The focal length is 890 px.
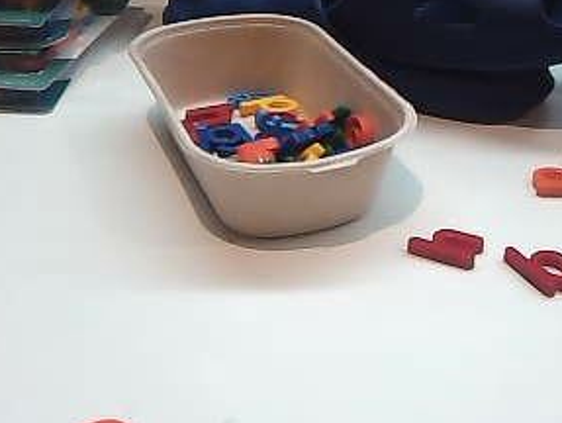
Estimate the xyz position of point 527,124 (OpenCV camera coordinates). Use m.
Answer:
(0.147, -0.052, 0.520)

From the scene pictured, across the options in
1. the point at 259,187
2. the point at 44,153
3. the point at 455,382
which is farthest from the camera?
the point at 44,153

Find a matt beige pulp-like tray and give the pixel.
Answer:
[269,138]

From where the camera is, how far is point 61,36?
1.895 feet

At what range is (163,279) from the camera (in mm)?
398

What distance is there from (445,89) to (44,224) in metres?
0.238

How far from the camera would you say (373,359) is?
35.1 centimetres

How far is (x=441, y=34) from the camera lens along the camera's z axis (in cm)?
50.0

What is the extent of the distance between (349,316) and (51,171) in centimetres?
19.5

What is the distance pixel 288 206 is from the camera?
40.0 cm

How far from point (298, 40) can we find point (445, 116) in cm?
10.0

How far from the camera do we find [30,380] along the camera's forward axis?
13.61 inches

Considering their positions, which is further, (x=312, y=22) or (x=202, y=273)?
(x=312, y=22)

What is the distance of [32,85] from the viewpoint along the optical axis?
21.32 inches

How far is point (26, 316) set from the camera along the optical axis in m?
0.379

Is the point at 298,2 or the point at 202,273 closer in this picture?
the point at 202,273

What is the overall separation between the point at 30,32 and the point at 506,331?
1.178 ft

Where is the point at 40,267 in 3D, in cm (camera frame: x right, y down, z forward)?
(-10.7, 2.4, 40.7)
